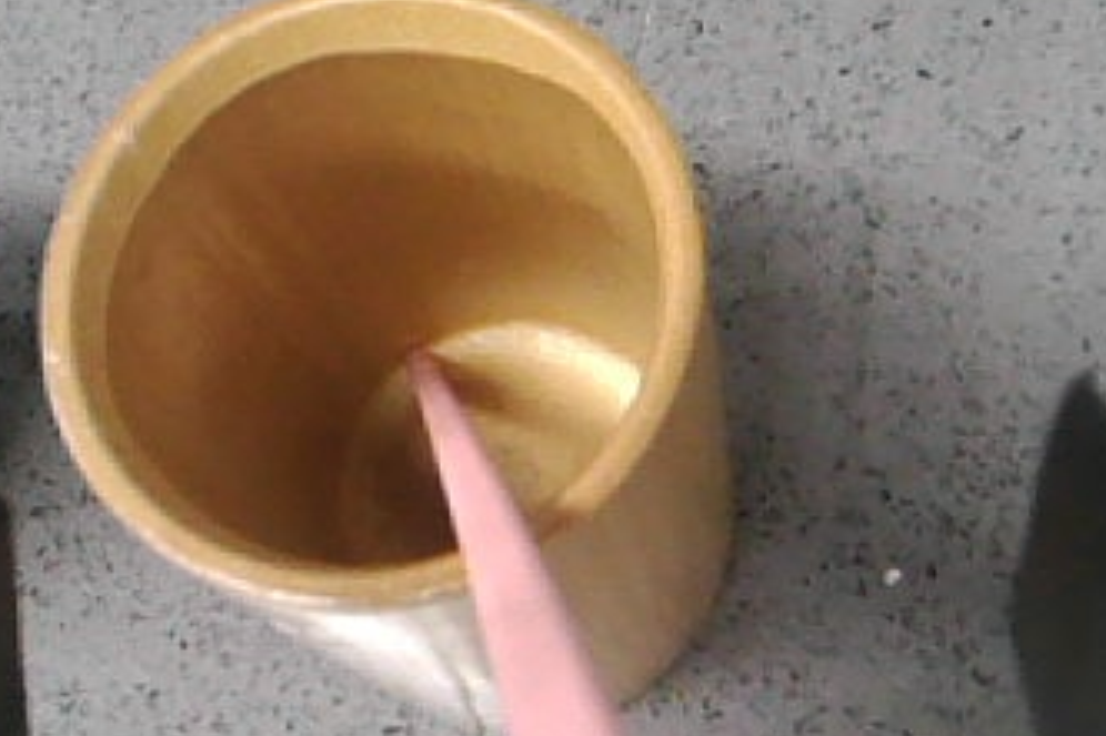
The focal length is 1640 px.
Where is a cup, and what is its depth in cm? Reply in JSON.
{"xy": [388, 168], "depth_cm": 25.1}
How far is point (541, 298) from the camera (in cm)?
30.1
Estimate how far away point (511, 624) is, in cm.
13.7
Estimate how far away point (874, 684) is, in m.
0.289
